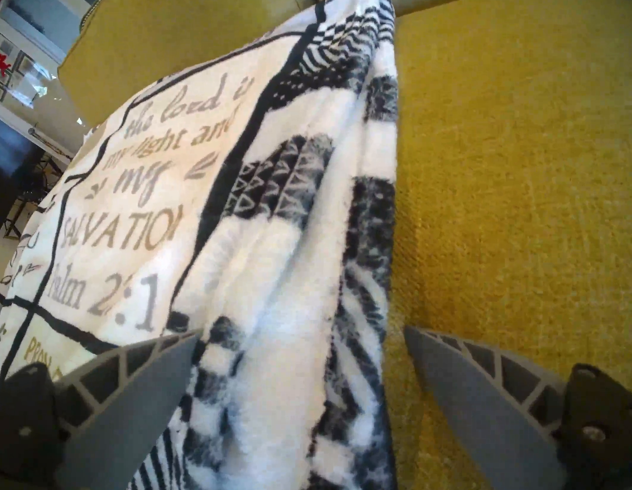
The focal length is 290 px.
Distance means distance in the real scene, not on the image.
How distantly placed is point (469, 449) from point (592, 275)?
2.73 inches

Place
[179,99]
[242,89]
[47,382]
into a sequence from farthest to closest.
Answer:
[179,99]
[242,89]
[47,382]

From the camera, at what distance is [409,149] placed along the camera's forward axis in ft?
0.485

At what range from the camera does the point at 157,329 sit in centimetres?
13.9

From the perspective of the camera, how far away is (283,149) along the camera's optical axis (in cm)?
14.7

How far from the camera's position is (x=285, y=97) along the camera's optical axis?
18.2 centimetres

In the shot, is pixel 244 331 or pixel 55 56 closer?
pixel 244 331

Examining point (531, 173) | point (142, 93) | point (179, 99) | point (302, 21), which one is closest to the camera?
point (531, 173)

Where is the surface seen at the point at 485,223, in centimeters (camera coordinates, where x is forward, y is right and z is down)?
(11.0, 6.7, -0.9)

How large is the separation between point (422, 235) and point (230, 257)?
0.083 m

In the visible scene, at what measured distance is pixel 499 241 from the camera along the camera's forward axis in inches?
4.13

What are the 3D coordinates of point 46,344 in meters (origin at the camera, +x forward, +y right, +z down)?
(0.206, -0.233, 0.085)

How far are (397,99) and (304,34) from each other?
13.9 centimetres

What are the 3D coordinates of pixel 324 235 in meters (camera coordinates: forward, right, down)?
(0.117, 0.003, -0.004)

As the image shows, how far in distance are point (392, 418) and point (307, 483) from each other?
0.116 feet

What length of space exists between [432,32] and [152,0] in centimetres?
43.7

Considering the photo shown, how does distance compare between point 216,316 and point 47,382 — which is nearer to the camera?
point 47,382

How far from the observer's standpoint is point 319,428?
0.265 ft

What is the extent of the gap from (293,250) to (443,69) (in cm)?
14.9

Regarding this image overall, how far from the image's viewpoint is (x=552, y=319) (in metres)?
0.084

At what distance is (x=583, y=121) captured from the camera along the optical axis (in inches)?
4.19

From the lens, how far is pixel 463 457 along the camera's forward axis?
0.256ft

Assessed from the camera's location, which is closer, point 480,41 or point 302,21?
point 480,41
